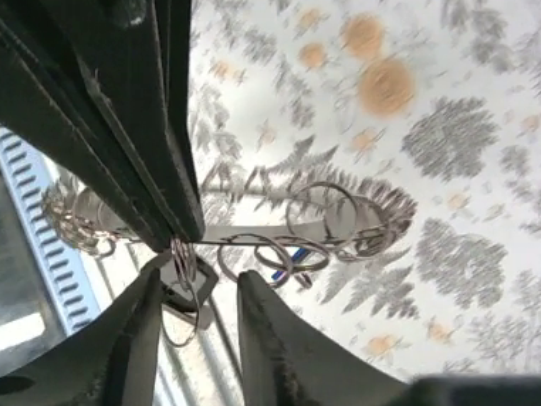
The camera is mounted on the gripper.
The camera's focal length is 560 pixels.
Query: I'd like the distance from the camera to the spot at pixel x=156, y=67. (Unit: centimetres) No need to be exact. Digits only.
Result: 10
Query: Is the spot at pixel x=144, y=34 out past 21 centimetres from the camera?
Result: No
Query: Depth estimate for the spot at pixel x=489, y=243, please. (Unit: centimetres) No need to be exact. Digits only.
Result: 42
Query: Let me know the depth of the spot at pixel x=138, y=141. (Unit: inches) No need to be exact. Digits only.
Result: 4
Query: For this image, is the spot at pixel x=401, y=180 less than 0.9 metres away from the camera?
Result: Yes
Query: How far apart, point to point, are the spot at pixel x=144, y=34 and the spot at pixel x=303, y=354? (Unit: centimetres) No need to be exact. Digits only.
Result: 6
